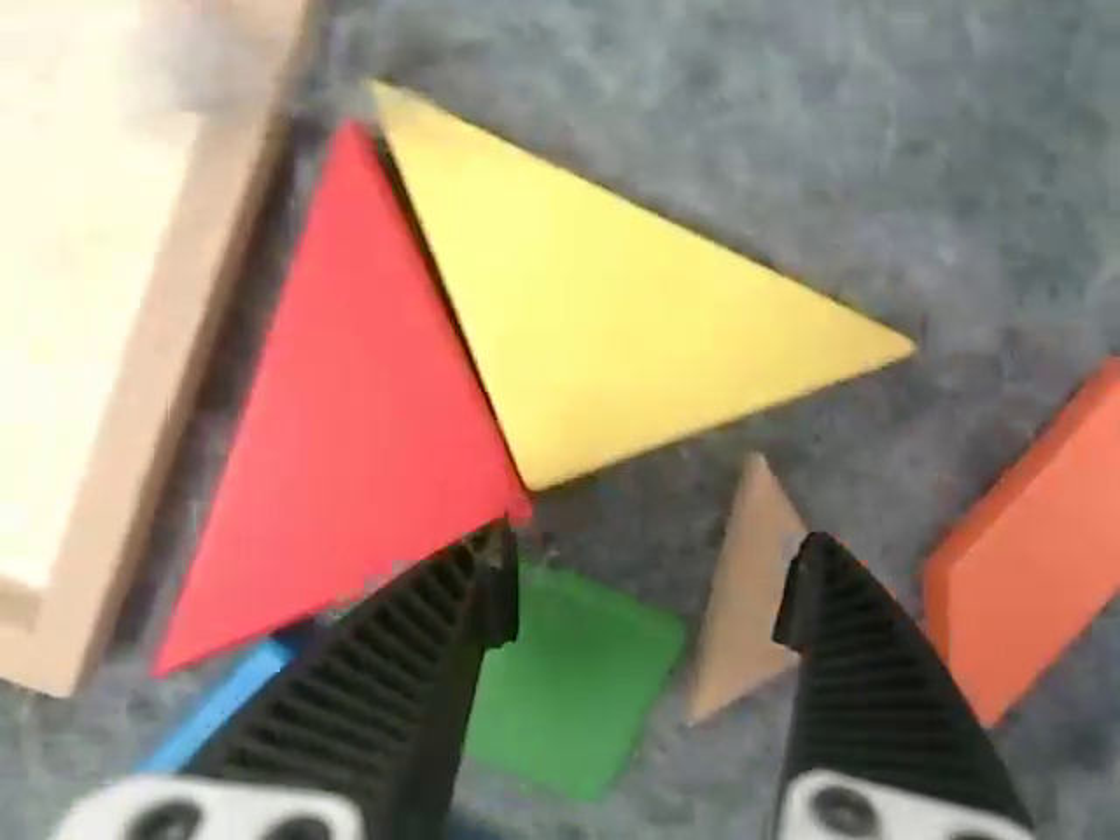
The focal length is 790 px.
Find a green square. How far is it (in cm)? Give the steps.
Location: (569, 676)
Edge pixels: (528, 780), (609, 588)
Size in pixels = √((609 - 528)² + (780 - 588)²) = 208 px
Physical size ≈ 3.6 cm
Depth = focal length · physical size / size in pixels = 790 · 3.6 / 208 = 13.7 cm
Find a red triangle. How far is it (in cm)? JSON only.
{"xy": [343, 440], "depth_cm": 12.8}
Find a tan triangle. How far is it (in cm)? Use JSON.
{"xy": [744, 587], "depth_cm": 13.4}
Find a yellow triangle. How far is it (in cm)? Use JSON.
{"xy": [597, 315], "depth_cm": 12.9}
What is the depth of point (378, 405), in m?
0.128
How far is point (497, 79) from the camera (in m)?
0.132
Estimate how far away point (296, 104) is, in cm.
12.2
